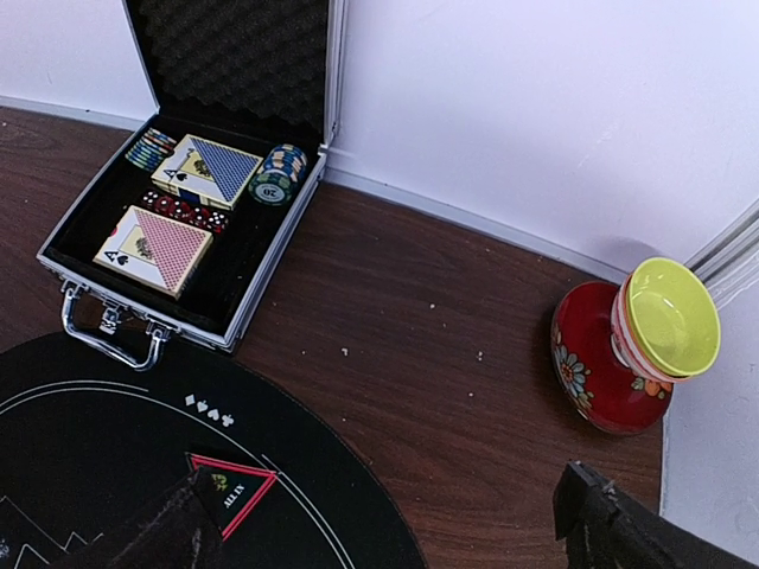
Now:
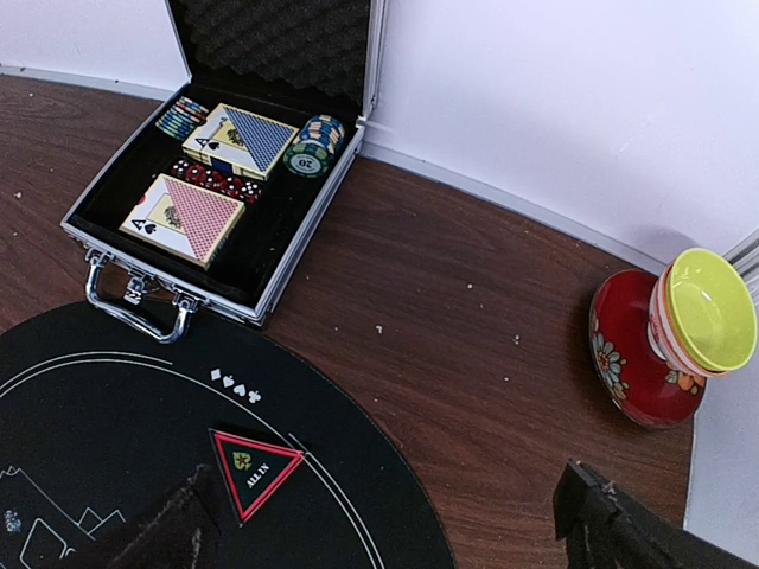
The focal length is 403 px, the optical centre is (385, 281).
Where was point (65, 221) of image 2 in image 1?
[41, 253]
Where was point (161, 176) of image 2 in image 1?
[132, 207]
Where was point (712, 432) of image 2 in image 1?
[682, 434]
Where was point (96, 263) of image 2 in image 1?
[72, 295]
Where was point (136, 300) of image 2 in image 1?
[112, 330]
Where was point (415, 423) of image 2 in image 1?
[383, 441]
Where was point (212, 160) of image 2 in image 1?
[180, 191]
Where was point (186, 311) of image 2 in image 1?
[159, 339]
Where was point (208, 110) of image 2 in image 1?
[175, 141]
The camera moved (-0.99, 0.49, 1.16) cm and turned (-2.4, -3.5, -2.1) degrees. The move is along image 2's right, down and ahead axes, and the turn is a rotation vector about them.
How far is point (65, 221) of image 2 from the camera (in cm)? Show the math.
Same point in image 1: (41, 253)
Lens distortion: too large to triangulate
Estimated depth ≈ 26.3 cm
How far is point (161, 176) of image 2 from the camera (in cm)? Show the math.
Same point in image 1: (132, 207)
Lens distortion: too large to triangulate
Estimated depth ≈ 30.7 cm
